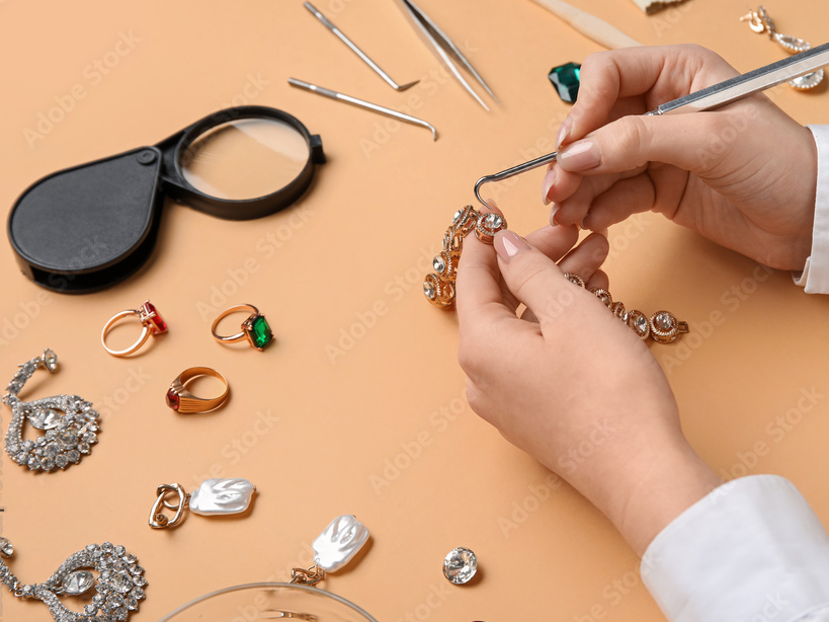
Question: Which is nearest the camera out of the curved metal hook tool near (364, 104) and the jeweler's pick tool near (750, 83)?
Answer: the jeweler's pick tool

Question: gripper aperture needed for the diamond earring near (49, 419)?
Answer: 3.2 centimetres

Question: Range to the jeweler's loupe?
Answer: 40.5 centimetres

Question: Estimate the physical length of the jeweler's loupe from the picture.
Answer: 12.5 centimetres

